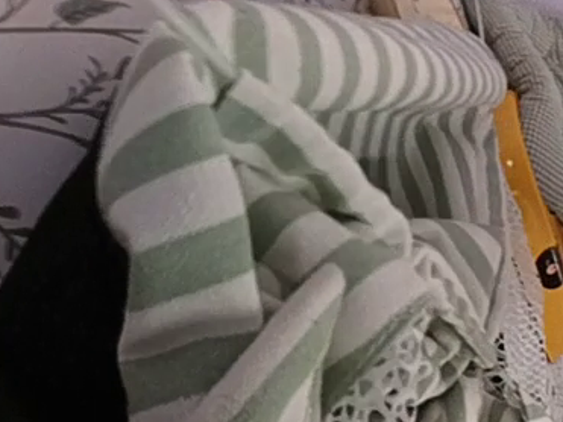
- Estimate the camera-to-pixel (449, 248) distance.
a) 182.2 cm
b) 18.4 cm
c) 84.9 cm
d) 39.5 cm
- b
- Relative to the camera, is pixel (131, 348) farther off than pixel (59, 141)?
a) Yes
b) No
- b
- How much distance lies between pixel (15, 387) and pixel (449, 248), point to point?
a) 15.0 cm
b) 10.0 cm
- a
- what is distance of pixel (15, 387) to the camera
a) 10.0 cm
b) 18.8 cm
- a
